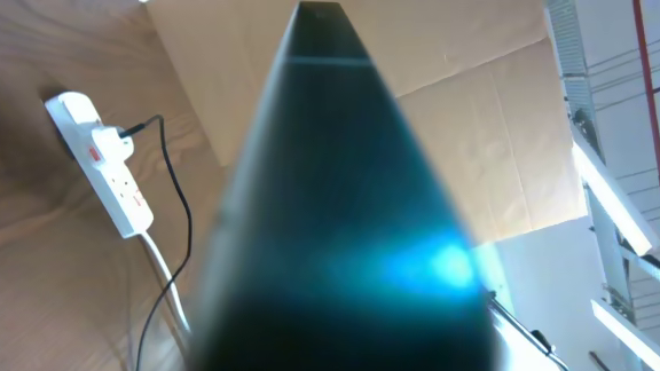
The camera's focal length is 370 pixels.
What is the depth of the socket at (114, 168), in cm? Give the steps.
True size ≈ 20.5 cm
Edges: (68, 92), (149, 226)
Apparent size = √((149 − 68)² + (226 − 92)²) = 157 px
Depth = focal length × true size / apparent size = 370 × 20.5 / 157 = 48.3 cm
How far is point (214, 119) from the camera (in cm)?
90.0
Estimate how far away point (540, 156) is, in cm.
81.1
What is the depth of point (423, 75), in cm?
79.4
